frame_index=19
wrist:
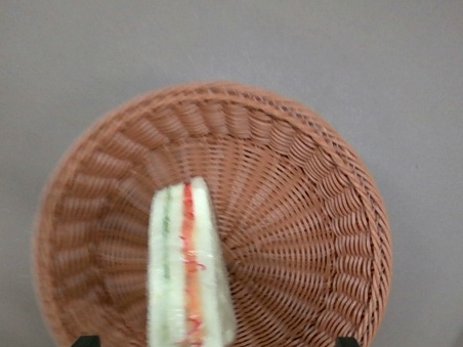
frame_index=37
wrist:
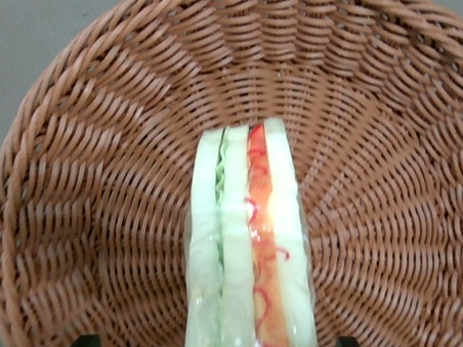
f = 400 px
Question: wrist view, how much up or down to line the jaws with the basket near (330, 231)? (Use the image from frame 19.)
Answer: 0.5 cm up

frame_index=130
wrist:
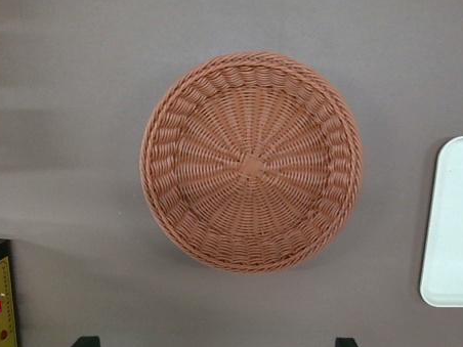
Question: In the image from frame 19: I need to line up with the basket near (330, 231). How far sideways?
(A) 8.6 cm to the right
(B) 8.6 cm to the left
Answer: (A) 8.6 cm to the right

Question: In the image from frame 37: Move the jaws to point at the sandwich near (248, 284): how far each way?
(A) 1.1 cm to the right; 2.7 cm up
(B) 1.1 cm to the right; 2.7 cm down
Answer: (A) 1.1 cm to the right; 2.7 cm up

